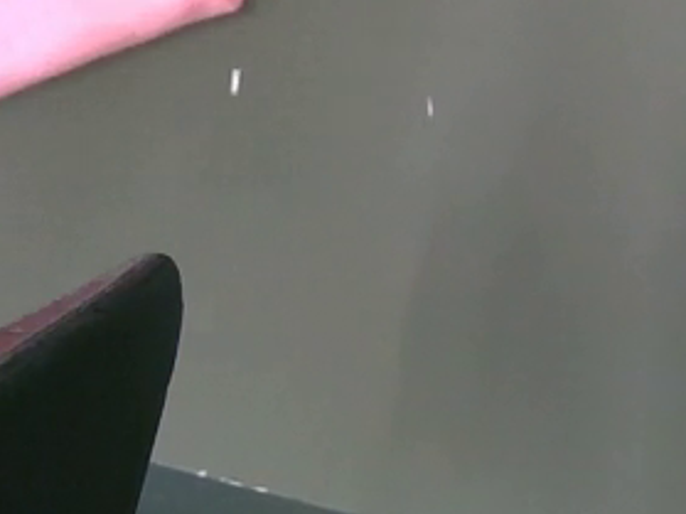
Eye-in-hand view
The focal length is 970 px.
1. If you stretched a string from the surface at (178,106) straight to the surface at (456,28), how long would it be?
About 9.0 centimeters
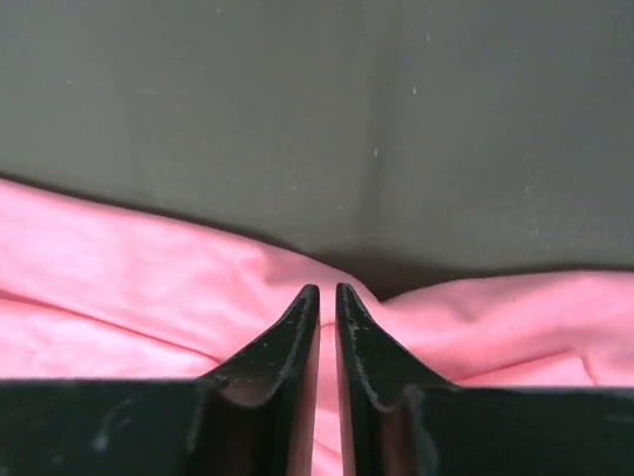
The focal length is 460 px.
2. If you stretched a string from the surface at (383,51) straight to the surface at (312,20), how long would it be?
About 2.9 centimeters
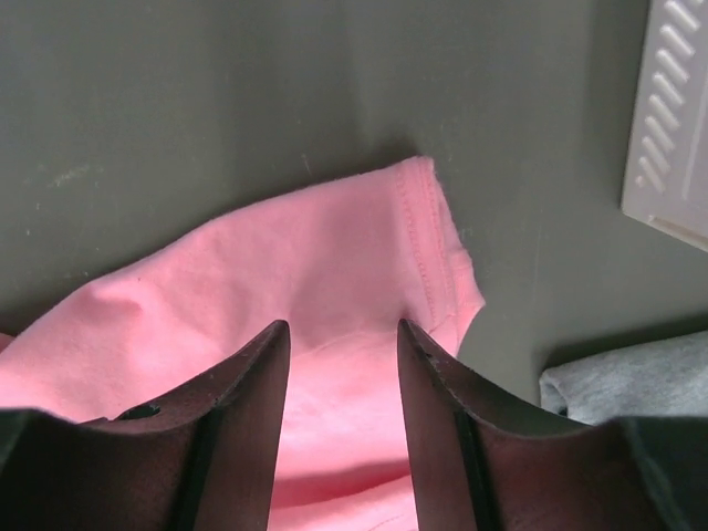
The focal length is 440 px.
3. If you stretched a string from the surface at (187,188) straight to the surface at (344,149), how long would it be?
About 5.3 centimeters
